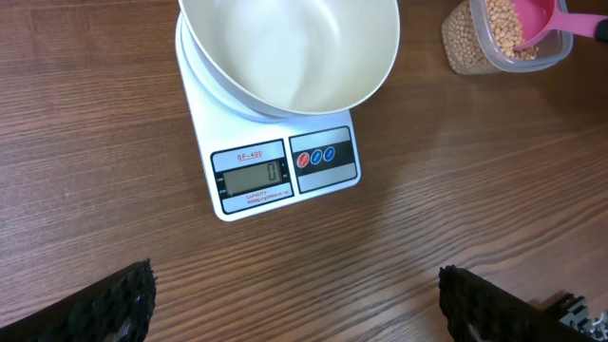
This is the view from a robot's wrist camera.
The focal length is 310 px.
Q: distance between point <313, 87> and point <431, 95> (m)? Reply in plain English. Roughly 0.188 m in a straight line.
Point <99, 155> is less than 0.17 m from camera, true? No
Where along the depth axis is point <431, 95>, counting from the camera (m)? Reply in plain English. It's about 0.390 m away.
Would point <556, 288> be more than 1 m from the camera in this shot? No
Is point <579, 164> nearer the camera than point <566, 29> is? No
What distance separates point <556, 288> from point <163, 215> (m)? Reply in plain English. Close to 0.539 m.
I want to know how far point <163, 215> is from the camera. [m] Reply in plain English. Somewhere near 0.262 m.
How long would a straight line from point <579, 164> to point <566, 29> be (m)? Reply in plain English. That's roughly 0.279 m.
